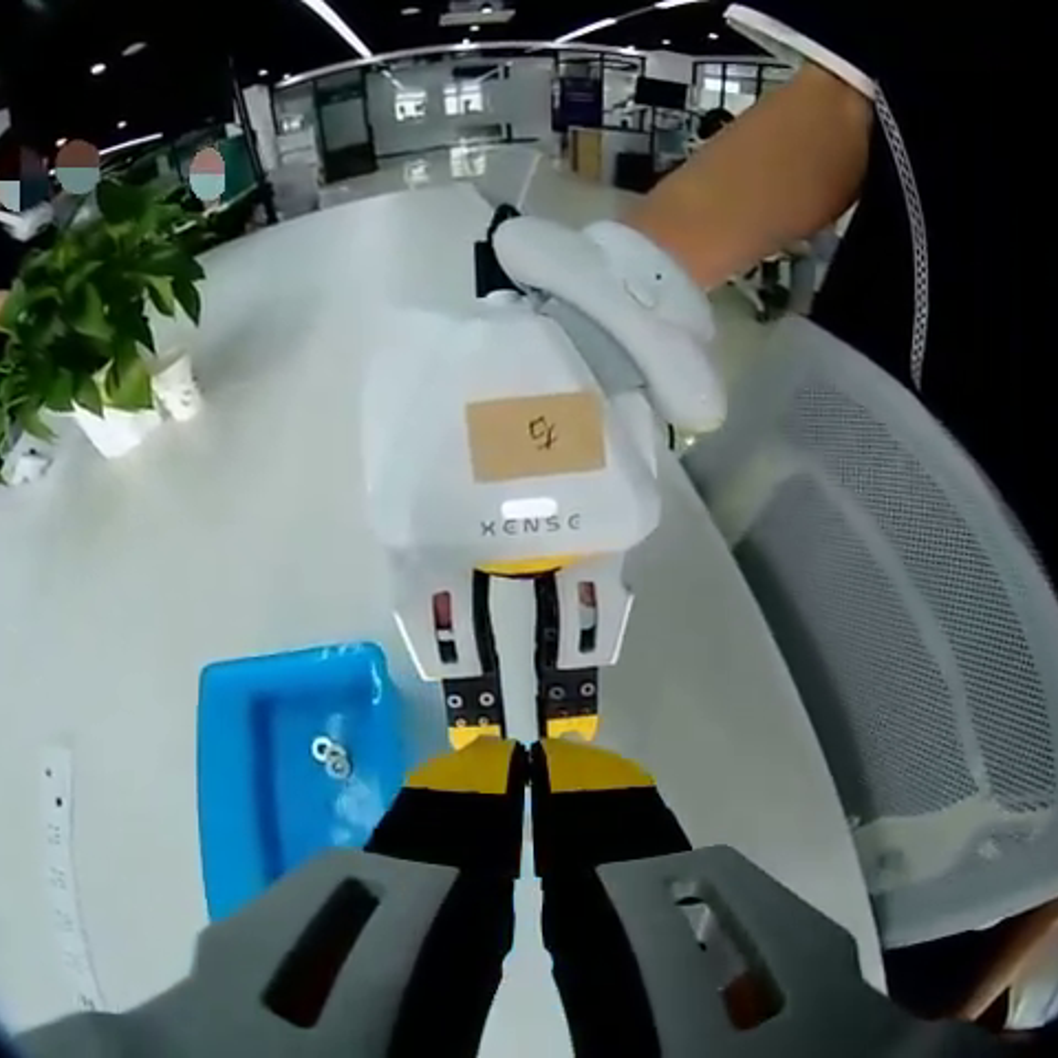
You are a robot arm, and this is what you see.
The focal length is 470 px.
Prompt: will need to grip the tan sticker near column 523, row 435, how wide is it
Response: 1.5 centimetres, roughly.

